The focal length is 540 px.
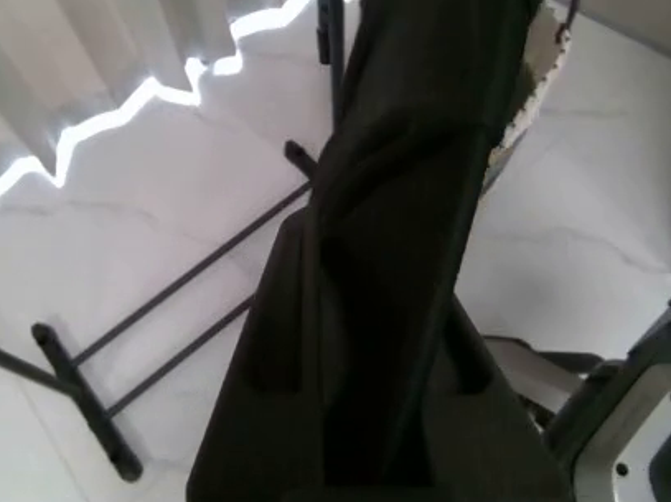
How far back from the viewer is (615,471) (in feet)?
1.088

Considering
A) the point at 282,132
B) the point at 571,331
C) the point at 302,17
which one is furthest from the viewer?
the point at 302,17

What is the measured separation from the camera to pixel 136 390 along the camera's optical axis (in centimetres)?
106.9

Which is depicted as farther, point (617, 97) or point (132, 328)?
point (617, 97)

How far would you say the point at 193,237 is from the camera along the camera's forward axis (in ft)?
4.025

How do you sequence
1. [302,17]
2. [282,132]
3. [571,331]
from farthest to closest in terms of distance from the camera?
1. [302,17]
2. [282,132]
3. [571,331]

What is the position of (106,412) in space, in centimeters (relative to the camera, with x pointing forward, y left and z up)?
(104.2, 45.7, -32.3)

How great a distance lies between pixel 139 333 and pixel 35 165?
0.522m

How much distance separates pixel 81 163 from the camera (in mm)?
1313

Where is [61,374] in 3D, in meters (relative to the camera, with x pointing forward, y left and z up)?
(1.053, 0.556, -0.252)

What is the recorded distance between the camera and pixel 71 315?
1141mm

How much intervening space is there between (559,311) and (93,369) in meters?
0.976

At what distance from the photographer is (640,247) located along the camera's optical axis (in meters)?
1.205

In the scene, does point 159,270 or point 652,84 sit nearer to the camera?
point 159,270

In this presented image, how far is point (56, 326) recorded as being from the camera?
44.47 inches

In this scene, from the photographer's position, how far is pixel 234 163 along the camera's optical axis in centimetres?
131.9

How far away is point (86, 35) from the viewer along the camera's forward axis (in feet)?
3.851

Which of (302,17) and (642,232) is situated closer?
(642,232)

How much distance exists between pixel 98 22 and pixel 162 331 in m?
0.719

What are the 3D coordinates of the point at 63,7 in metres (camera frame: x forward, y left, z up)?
(1.084, 0.576, 0.518)

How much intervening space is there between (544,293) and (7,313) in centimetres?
116.8

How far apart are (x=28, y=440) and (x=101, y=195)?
0.575 meters
